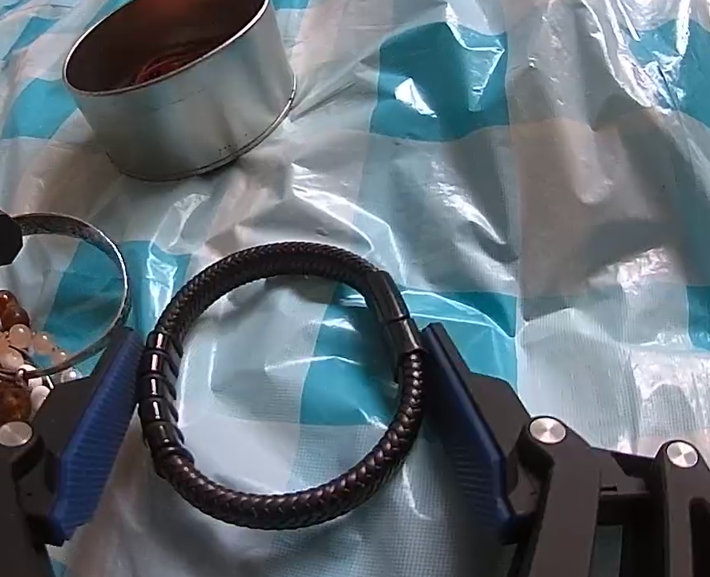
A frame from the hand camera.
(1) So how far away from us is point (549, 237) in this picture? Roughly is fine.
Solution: around 14 centimetres
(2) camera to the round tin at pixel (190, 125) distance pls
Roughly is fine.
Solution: around 17 centimetres
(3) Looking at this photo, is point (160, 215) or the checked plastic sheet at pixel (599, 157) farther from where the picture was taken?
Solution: point (160, 215)
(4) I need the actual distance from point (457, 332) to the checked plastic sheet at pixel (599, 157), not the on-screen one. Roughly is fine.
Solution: around 7 centimetres
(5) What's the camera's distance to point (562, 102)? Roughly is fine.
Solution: around 15 centimetres
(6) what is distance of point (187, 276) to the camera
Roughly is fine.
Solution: around 16 centimetres
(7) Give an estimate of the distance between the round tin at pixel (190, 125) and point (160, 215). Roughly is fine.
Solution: around 4 centimetres
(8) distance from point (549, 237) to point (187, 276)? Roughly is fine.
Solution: around 12 centimetres
